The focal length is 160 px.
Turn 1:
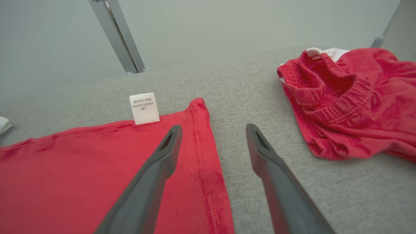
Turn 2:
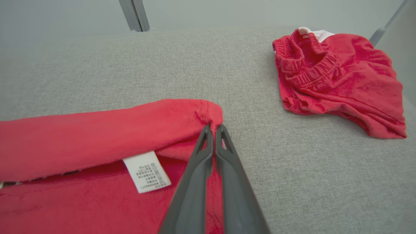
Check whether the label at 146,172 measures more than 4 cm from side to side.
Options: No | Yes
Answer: No
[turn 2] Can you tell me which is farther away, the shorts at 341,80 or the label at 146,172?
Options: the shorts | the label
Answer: the shorts
